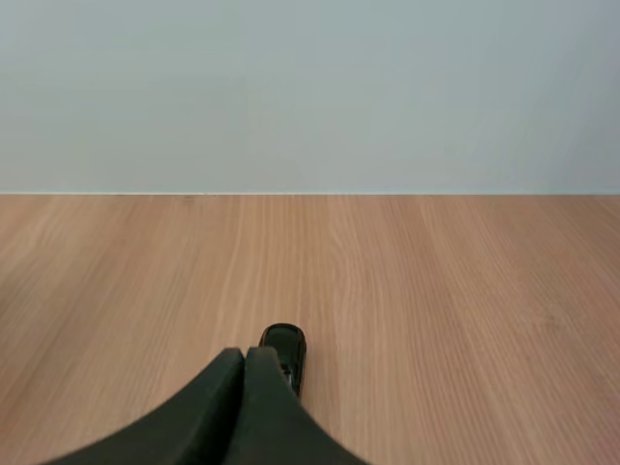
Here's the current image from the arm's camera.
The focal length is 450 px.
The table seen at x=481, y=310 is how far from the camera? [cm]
31.2 cm
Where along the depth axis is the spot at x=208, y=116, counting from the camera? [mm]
389 mm
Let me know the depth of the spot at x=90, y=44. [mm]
351 mm
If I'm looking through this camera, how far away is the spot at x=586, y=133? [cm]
40.7 cm
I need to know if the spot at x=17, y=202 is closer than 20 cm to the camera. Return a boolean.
False
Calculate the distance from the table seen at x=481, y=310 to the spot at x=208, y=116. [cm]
27.0 cm
